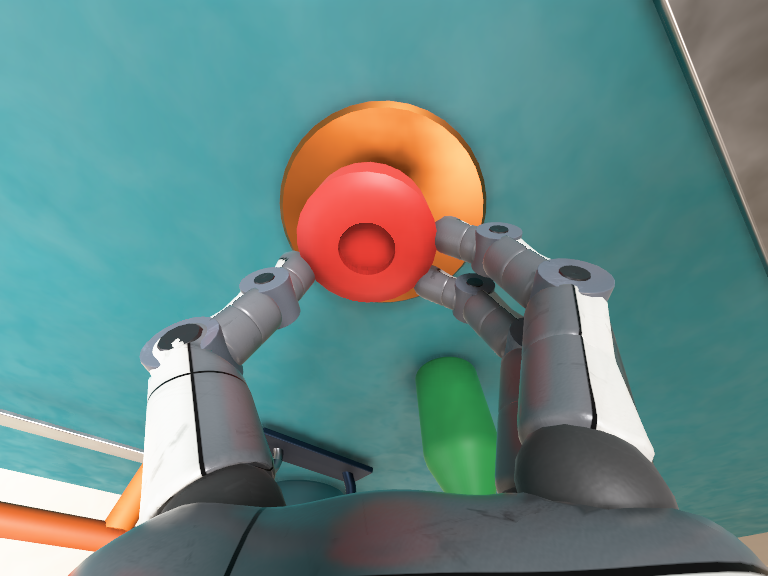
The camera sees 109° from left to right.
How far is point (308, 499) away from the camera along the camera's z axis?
43.3 cm

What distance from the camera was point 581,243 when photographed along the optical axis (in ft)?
0.685

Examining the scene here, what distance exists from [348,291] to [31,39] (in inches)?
8.38

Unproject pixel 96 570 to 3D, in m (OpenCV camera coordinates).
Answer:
(-0.031, 0.030, 0.029)

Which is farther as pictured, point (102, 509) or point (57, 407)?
point (102, 509)

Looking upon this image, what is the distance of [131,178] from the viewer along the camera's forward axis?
0.182m

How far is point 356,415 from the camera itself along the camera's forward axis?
34.6 cm

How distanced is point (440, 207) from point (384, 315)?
11.0 cm

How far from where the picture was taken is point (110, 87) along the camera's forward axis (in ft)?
0.503

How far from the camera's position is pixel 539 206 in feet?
0.631

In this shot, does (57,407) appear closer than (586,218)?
No

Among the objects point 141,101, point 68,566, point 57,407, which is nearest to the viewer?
point 141,101

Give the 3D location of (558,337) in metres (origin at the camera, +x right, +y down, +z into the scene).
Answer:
(0.035, 0.010, 0.055)

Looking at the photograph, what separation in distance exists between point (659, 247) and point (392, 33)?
0.792ft

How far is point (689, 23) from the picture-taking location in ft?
0.442

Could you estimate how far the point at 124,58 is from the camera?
14.6cm

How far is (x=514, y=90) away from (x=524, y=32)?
0.079ft

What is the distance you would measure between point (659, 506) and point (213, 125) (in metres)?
0.226

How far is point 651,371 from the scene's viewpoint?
0.973 feet

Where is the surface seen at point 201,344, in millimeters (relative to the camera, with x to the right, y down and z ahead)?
(-50, 16, 75)

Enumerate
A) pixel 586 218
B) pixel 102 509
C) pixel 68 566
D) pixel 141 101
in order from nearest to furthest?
pixel 141 101 < pixel 586 218 < pixel 68 566 < pixel 102 509

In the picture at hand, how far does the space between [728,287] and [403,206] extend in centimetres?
31.5
